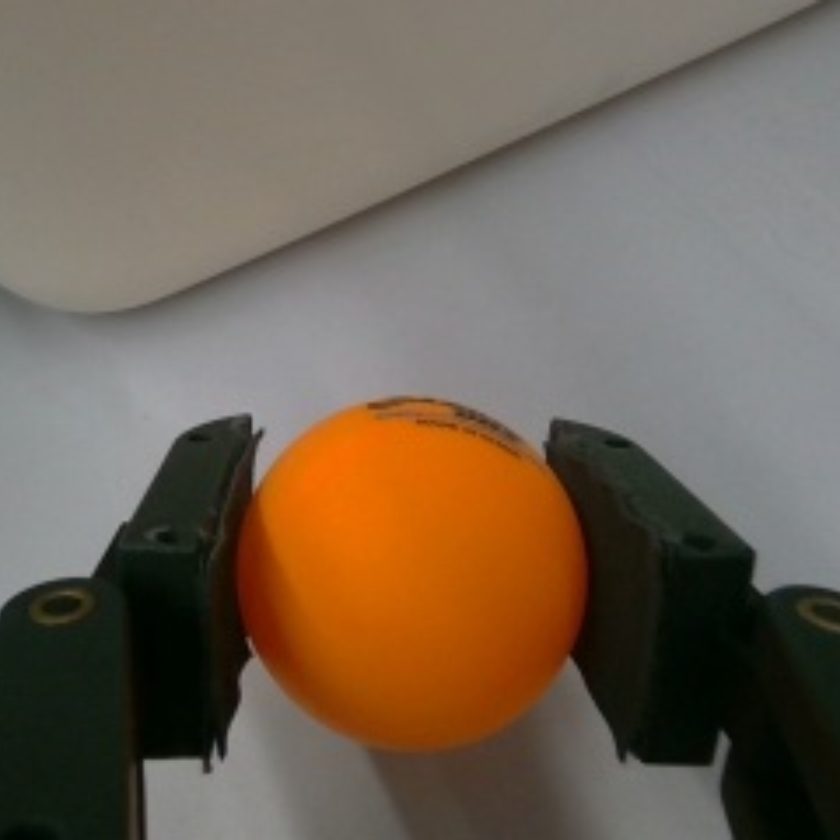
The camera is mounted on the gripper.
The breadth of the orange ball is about three centimetres.
